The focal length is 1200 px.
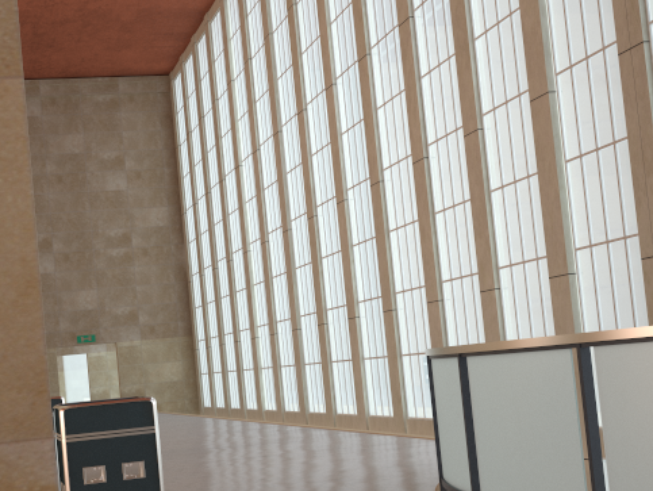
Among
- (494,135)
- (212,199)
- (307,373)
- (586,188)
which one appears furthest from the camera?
(212,199)

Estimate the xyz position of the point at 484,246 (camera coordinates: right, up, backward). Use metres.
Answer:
(3.45, -0.04, -26.35)

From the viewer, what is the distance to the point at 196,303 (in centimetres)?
6035

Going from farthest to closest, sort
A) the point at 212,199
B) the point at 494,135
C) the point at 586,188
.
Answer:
the point at 212,199, the point at 494,135, the point at 586,188

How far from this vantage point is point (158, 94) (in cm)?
6234

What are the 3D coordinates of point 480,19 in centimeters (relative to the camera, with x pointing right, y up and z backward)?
(332, 486, -2621)

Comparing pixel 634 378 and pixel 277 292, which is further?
pixel 277 292

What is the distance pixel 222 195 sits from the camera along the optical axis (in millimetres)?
51977

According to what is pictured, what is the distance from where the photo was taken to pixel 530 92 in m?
23.9

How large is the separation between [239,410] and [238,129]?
40.4ft

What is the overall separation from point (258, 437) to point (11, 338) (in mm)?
23529

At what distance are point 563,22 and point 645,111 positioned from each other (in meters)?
3.49

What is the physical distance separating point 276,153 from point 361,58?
32.8 ft

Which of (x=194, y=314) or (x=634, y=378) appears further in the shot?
(x=194, y=314)

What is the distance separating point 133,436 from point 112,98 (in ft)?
166

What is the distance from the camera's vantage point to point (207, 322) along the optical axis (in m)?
57.4

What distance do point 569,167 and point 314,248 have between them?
17.0 m

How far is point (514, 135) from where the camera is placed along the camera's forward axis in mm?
24977

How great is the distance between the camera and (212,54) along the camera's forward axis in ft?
171

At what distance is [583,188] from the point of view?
882 inches

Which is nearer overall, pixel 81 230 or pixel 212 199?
pixel 212 199

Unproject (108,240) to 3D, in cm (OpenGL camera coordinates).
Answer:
(-1110, 27, -6068)

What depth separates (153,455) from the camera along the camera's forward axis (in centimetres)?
1286
